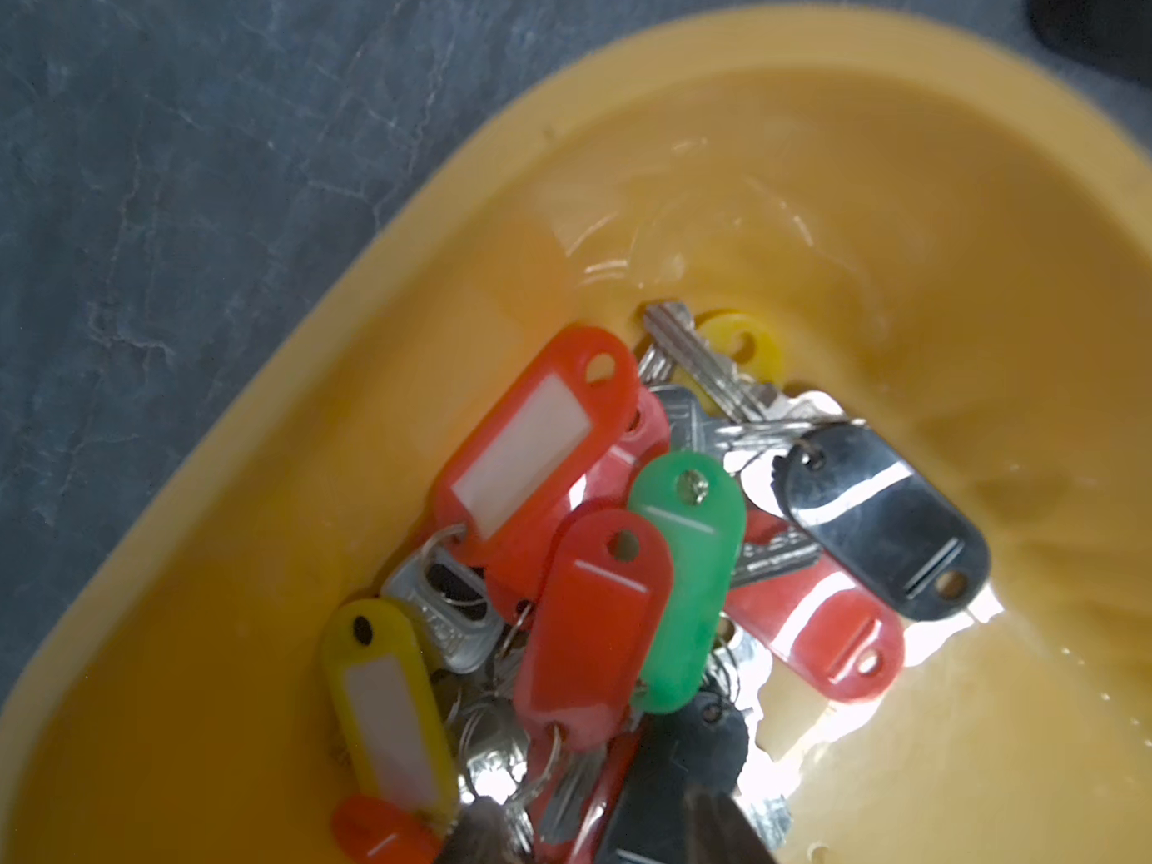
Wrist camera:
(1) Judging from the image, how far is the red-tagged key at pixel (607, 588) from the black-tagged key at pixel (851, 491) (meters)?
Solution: 0.052 m
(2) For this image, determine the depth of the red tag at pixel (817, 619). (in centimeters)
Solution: 11.4 cm
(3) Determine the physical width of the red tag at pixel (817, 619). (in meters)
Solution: 0.021 m
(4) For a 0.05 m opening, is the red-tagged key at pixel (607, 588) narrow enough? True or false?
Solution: true
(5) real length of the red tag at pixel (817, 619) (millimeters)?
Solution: 32 mm
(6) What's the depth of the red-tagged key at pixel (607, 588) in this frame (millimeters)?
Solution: 104 mm
